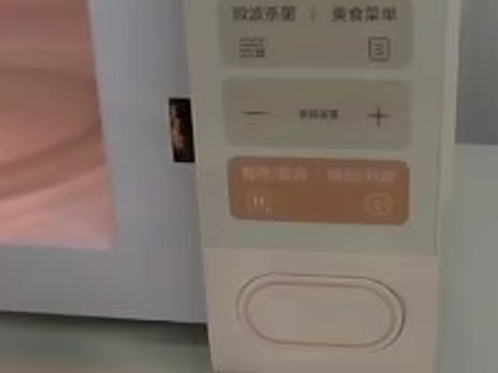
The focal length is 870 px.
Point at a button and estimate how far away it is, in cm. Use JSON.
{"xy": [288, 308], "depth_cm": 30.0}
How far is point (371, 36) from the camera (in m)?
0.259
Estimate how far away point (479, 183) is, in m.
0.493
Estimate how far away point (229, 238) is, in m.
0.292
